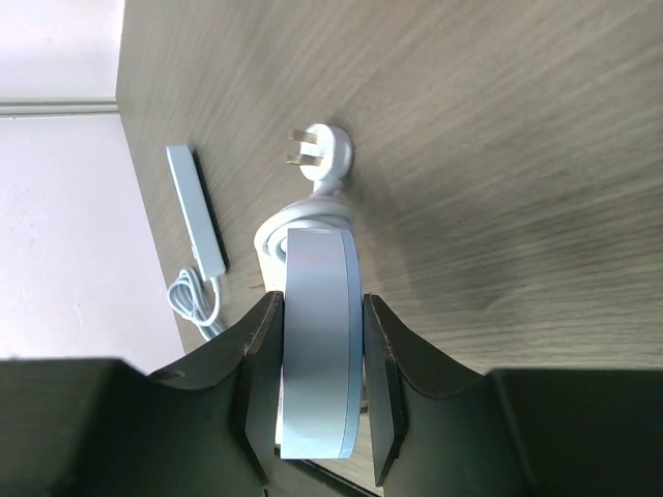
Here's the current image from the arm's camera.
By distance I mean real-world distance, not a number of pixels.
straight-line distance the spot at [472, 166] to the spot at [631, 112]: 6.6 centimetres.
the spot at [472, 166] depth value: 19.0 centimetres.
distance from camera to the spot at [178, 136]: 56.9 centimetres.
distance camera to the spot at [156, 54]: 57.3 centimetres.
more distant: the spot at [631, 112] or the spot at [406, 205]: The spot at [406, 205].
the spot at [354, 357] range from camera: 13.2 centimetres.
